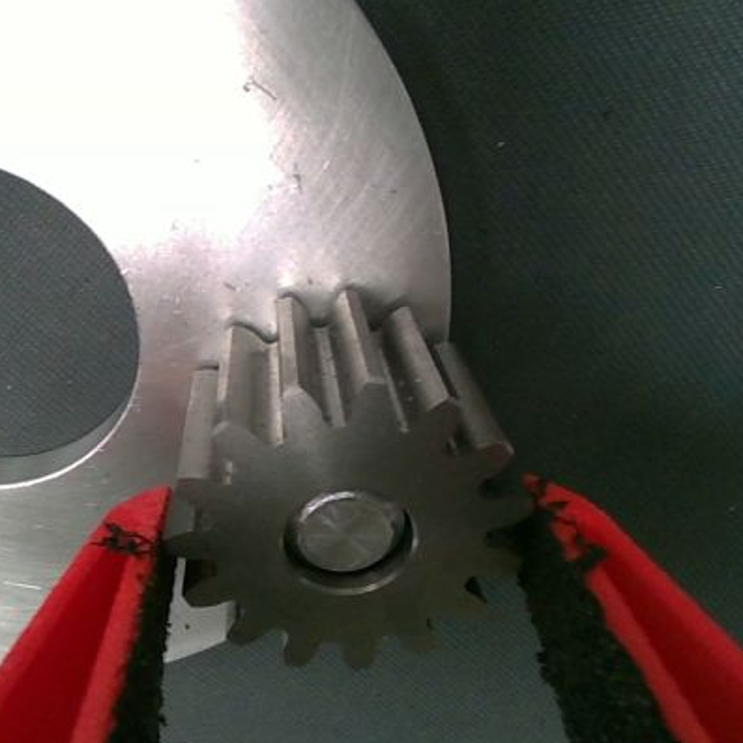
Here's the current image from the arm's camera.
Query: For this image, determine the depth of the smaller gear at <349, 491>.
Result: 0.080 m
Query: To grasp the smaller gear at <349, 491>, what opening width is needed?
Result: 0.040 m
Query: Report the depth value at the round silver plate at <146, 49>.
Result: 0.085 m
